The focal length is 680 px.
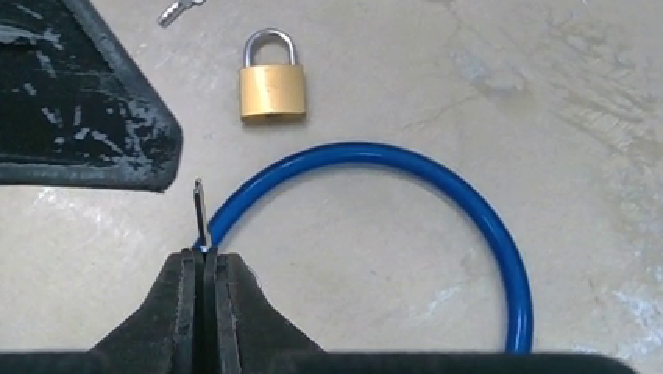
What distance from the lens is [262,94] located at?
1.239 feet

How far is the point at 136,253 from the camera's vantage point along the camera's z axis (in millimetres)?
363

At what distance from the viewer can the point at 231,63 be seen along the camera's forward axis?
0.40 metres

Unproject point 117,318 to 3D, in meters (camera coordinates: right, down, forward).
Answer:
(-0.114, 0.070, 0.353)

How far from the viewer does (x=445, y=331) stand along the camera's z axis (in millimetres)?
363

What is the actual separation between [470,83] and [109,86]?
1.031 ft

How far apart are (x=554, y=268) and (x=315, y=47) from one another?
0.18 m

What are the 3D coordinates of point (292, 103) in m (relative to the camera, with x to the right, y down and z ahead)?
(-0.023, -0.047, 0.378)

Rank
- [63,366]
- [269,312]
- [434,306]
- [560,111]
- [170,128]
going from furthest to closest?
[560,111] → [434,306] → [170,128] → [269,312] → [63,366]

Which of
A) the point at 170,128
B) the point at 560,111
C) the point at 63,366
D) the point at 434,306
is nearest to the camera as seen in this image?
the point at 63,366

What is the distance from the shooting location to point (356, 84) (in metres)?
0.40

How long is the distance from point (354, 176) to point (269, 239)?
5.9cm

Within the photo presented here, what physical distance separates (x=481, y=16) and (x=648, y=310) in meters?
0.18

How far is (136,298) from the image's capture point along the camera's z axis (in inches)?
14.06

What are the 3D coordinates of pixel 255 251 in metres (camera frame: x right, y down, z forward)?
(-0.042, 0.034, 0.368)

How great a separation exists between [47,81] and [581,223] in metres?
0.33

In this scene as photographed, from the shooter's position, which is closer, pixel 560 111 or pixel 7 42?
pixel 7 42

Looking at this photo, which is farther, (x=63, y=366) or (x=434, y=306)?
(x=434, y=306)

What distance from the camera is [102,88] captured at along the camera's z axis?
11.1cm

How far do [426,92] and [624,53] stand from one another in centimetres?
11.5

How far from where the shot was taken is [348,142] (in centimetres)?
37.9

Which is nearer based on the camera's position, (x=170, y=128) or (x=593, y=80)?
(x=170, y=128)

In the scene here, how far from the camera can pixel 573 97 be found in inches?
15.85
